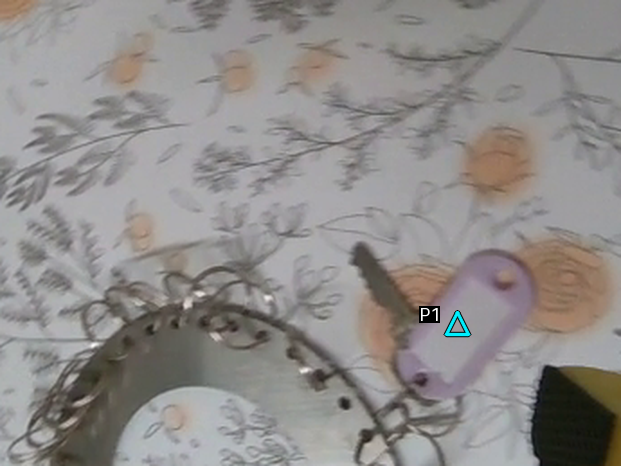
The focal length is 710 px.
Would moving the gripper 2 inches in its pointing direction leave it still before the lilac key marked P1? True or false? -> true
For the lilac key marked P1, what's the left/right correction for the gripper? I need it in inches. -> right by 2.5 inches
